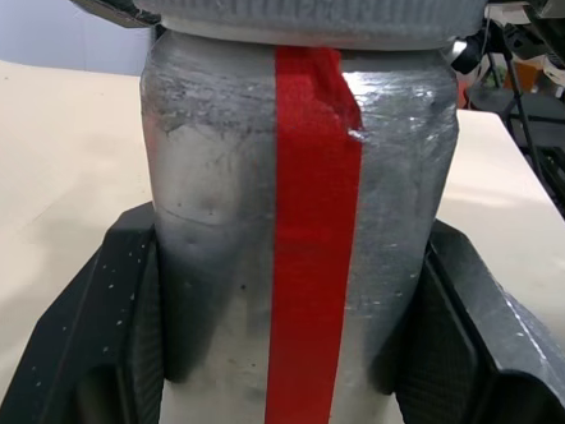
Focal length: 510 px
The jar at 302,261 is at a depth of 6cm.
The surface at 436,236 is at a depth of 8cm.
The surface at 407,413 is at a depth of 8cm.
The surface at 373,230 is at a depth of 6cm.
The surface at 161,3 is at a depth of 6cm.
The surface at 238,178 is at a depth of 6cm.
